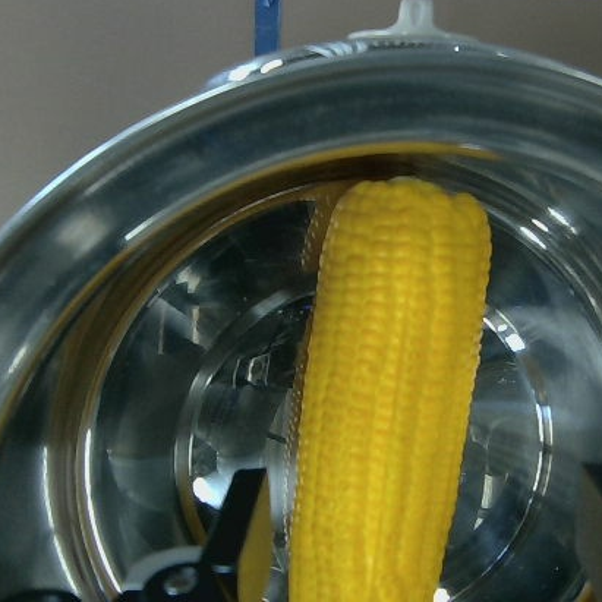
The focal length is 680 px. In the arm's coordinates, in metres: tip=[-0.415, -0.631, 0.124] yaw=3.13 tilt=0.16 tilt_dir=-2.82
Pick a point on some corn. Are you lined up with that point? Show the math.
Corn: at (394, 346)
Going straight down, the gripper lands at: (397, 455)
Offset right in the image ≈ 0.000 m
Offset up in the image ≈ 0.031 m
Image right, in the arm's axes = (cos(yaw), sin(yaw)) = (cos(3.13), sin(3.13)) = (-1.000, 0.012)
Image up, in the arm's axes = (-sin(yaw), cos(yaw)) = (-0.012, -1.000)
Move = offset right × image right + offset up × image up = 0.000 × (-1.000, 0.012) + 0.031 × (-0.012, -1.000) = (0.000, -0.031) m
Target = tip + move = (-0.415, -0.631) + (0.000, -0.031) = (-0.415, -0.662) m
Distance to move = √(0.000² + (-0.031)²) = 0.031 m
Lined up (within 0.02 m)? 0.031 ≥ 0.02, so no
